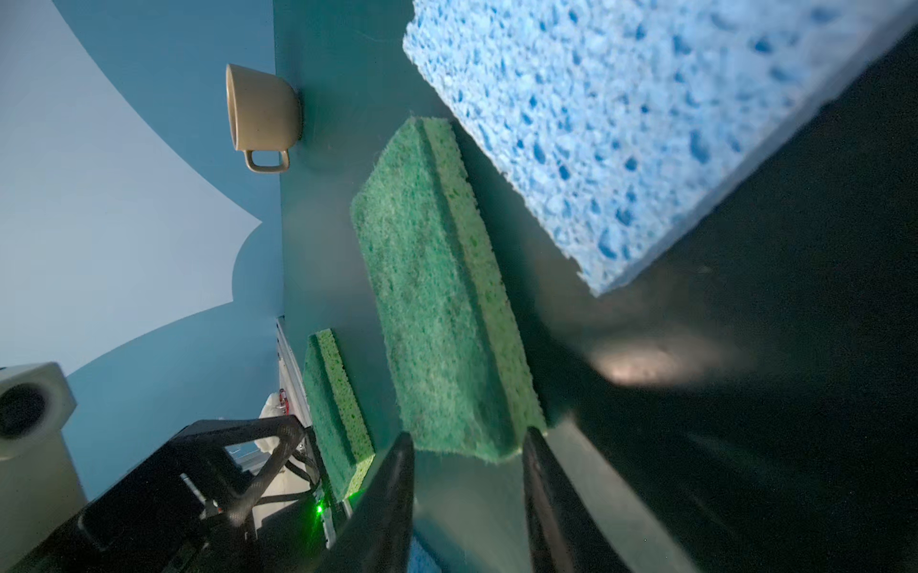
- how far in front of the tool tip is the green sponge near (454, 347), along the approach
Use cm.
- Approx. 2.6 cm.
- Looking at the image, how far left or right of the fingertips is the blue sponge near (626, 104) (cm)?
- Just about 3.3 cm to the right.
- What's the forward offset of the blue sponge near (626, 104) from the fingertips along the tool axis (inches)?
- 0.4 in along the approach axis.
